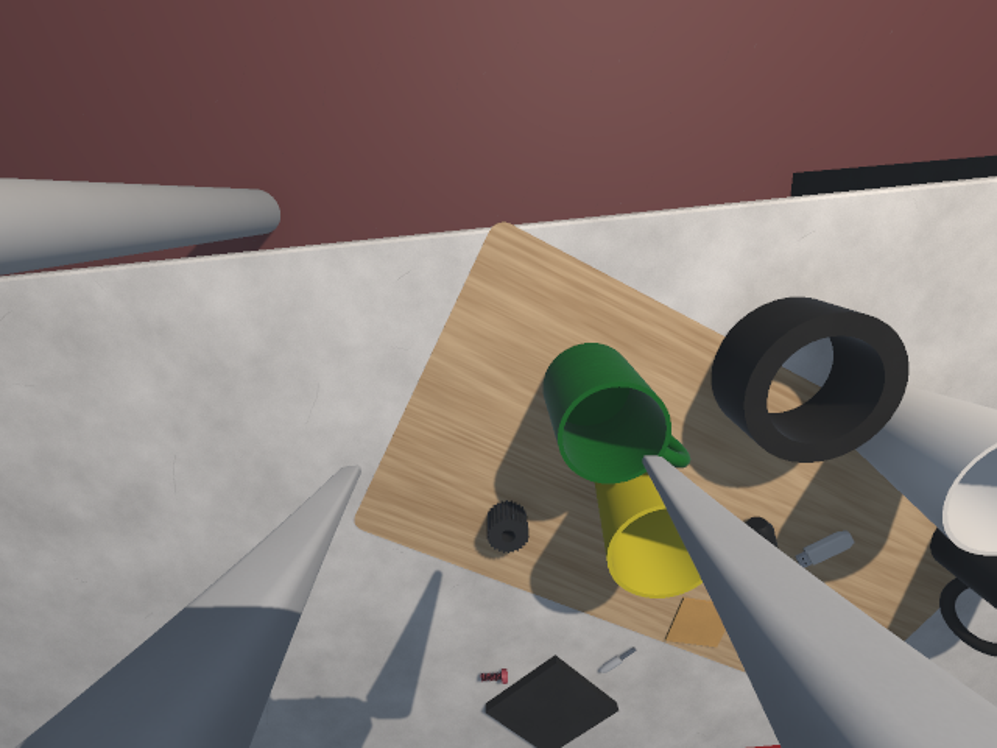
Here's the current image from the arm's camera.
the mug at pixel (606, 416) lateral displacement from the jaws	Right by 3.3 inches
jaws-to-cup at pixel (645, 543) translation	Right by 4.3 inches, down by 6.2 inches and forward by 5.6 inches
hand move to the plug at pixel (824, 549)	Right by 11.1 inches, down by 7.9 inches and forward by 7.1 inches
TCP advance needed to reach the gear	6.4 inches
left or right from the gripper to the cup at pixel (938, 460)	Right
